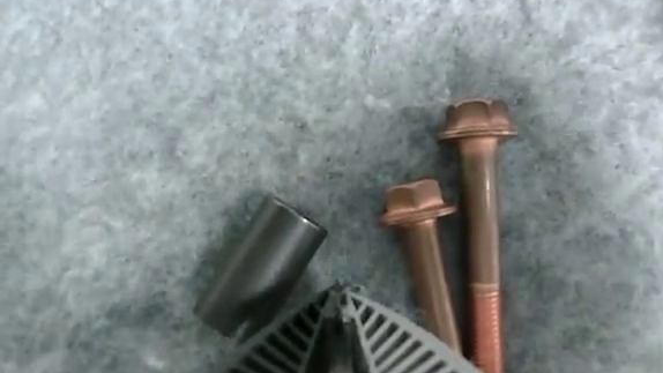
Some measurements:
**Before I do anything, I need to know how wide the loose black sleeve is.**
Roughly 0.7 in.

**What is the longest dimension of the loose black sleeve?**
Roughly 1.3 in.

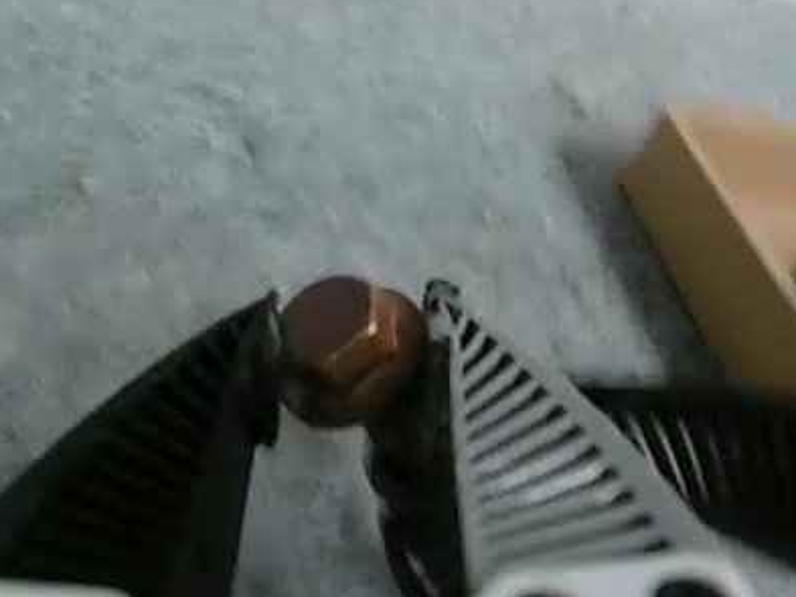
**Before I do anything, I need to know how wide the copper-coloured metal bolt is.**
Roughly 0.8 in.

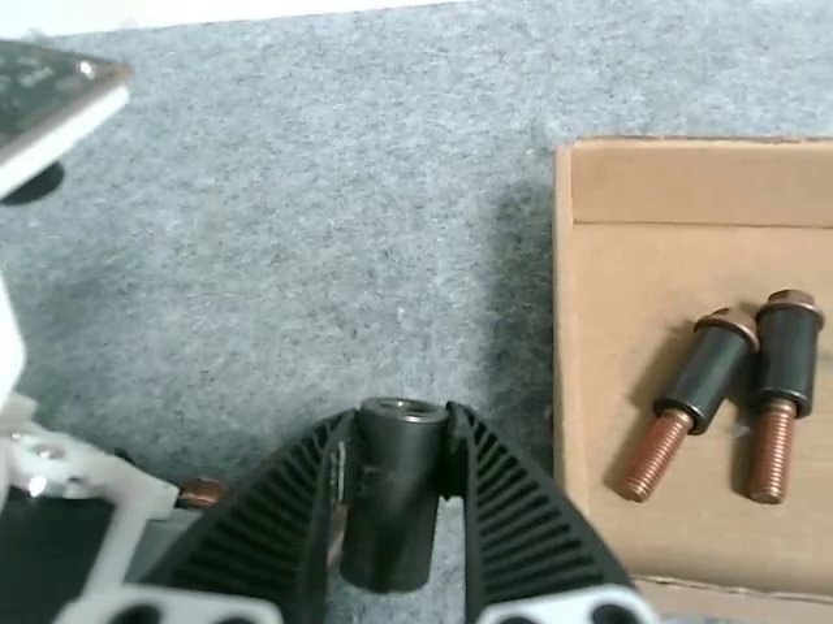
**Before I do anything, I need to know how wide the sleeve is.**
Roughly 0.7 in.

